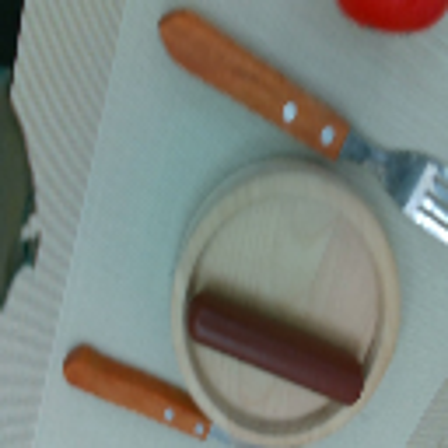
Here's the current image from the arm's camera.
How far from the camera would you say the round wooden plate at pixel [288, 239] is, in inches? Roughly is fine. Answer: 10in
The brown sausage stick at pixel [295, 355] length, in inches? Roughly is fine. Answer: 4in
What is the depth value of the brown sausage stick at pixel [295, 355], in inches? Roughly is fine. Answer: 10in
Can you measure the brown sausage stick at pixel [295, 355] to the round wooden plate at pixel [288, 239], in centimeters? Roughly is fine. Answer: 5cm
